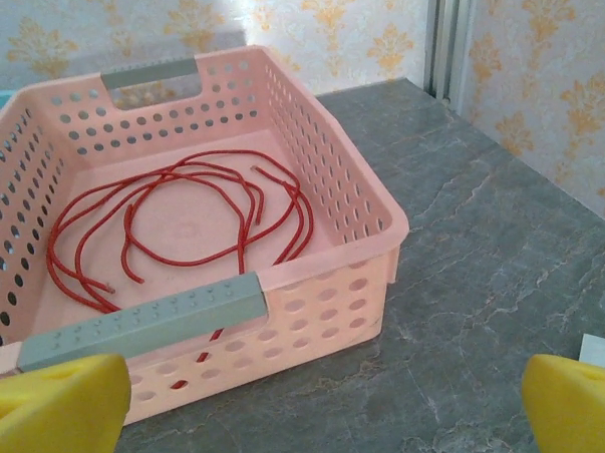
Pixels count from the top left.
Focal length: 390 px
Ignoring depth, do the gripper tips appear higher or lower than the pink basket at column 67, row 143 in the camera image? lower
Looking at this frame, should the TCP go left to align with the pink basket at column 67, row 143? yes
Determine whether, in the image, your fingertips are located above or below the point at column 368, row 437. above
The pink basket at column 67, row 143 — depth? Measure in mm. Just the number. 351
